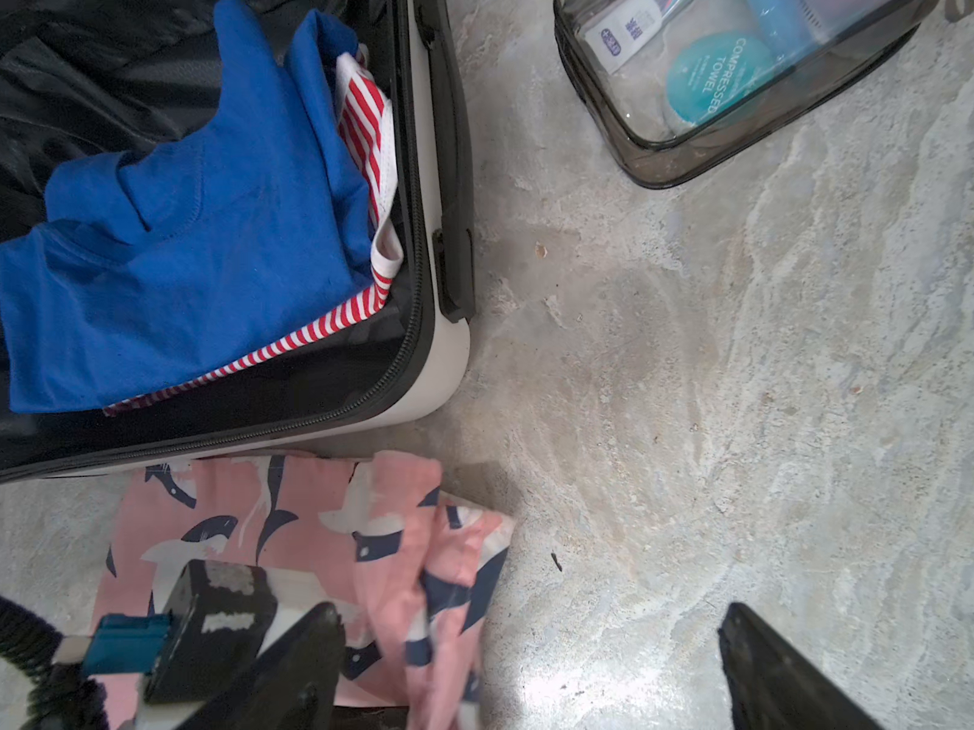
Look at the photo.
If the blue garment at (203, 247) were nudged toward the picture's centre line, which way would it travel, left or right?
right

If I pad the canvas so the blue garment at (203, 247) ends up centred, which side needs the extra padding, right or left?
left

